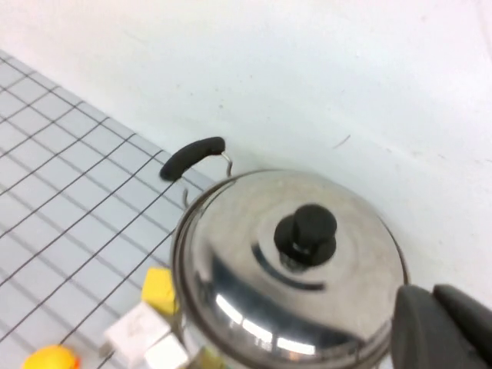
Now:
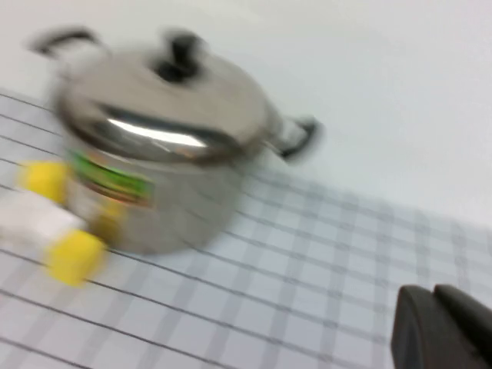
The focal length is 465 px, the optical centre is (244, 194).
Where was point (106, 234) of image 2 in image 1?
out of view
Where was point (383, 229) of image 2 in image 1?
out of view
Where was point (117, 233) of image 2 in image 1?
out of view
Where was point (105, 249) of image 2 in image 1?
out of view
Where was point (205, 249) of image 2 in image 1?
out of view
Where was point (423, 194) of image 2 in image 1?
out of view
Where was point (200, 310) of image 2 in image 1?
out of view
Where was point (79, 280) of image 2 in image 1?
out of view
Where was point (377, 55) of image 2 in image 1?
out of view
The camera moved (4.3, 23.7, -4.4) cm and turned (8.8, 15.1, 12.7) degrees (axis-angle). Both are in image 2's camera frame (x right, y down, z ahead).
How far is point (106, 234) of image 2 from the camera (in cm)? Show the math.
Match in image 1: out of view, so can't triangulate
Depth ≈ 44.3 cm
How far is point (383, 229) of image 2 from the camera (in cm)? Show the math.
Match in image 1: out of view, so can't triangulate
Depth ≈ 58.9 cm
